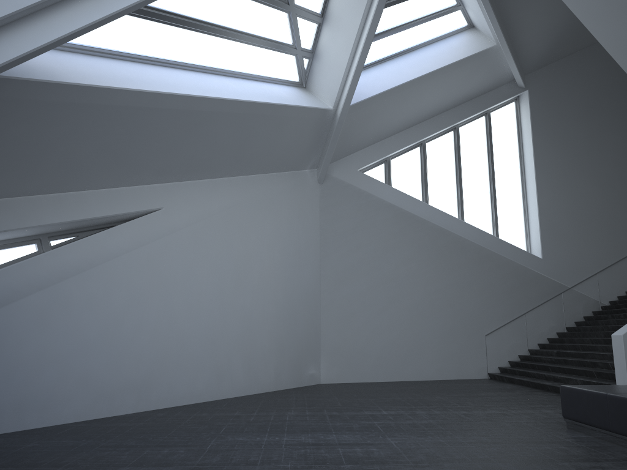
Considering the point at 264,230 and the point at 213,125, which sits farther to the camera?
the point at 264,230

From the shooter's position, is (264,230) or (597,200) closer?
(264,230)

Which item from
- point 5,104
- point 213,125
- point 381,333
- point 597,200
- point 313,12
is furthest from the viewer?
point 597,200

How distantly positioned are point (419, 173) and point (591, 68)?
323 inches

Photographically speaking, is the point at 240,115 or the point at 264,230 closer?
the point at 240,115

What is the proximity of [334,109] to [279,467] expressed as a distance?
33.8 feet

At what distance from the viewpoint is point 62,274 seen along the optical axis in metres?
8.21

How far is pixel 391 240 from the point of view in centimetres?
1602

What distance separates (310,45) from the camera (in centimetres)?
1325

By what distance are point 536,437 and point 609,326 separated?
9.74 metres

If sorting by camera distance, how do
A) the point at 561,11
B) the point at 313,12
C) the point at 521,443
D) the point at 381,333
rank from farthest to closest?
the point at 561,11 → the point at 381,333 → the point at 313,12 → the point at 521,443

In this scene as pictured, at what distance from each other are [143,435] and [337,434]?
8.21 ft

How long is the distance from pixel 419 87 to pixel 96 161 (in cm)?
989

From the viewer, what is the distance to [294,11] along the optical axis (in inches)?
463

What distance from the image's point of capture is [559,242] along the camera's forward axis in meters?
17.9

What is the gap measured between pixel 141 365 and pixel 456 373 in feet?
32.4

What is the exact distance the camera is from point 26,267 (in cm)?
780

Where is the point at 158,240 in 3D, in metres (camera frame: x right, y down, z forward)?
(-2.85, 0.11, 9.95)

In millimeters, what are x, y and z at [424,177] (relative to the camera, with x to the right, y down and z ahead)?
(3528, -1827, 17331)

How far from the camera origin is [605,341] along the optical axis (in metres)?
13.9

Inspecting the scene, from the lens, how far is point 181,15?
9525mm

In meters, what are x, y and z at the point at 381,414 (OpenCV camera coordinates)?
(1.10, 2.92, 8.81)

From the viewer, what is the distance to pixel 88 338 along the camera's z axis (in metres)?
8.47
